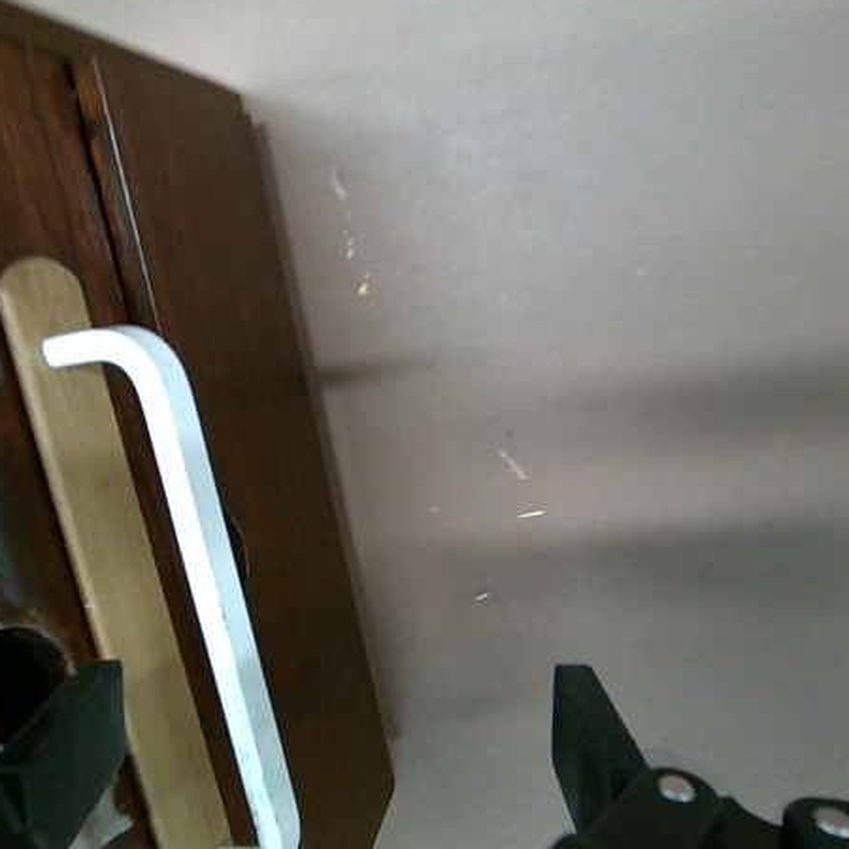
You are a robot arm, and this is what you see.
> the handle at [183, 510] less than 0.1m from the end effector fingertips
Yes.
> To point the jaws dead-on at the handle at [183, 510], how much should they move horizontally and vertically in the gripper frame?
0.038m left / 0.036m up.
